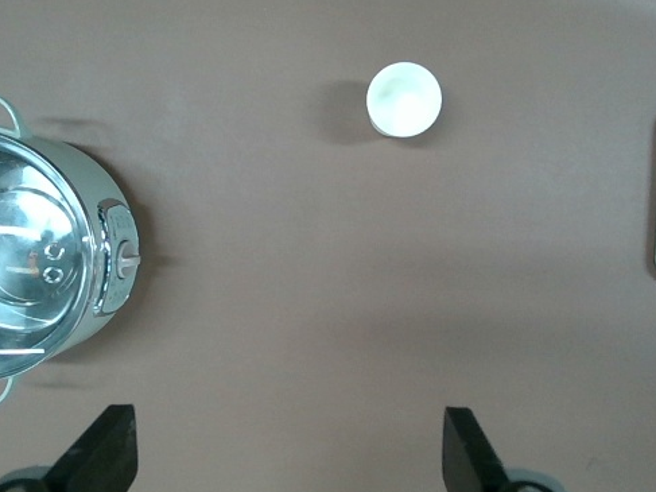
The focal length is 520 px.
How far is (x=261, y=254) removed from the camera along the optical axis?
2.067ft

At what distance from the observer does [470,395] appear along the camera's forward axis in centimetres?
65.5

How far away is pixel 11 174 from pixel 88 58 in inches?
6.55

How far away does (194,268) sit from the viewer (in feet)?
2.062

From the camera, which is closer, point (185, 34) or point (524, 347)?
point (185, 34)

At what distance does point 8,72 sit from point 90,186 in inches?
8.28

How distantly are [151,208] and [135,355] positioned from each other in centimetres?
18.0

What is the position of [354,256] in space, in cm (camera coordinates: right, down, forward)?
(3.2, 1.3, 63.5)

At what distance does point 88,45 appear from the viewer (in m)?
0.601

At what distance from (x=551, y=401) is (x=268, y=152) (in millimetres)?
468

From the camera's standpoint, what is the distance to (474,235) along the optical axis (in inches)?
25.16

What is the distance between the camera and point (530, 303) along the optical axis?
64.9 centimetres

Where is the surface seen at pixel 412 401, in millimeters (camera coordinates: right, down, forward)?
(105, 192, 652)

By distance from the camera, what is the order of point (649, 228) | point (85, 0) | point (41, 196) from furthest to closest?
point (649, 228), point (85, 0), point (41, 196)

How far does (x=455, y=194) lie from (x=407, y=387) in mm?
245

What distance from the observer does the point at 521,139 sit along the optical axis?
632 mm

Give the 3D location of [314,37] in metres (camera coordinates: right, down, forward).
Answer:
(-0.016, -0.247, 0.612)

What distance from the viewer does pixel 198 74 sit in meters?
0.610

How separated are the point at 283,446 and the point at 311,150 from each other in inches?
14.42

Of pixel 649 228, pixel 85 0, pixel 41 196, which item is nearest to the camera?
pixel 41 196

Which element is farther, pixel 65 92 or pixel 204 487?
pixel 204 487

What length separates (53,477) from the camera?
117 millimetres
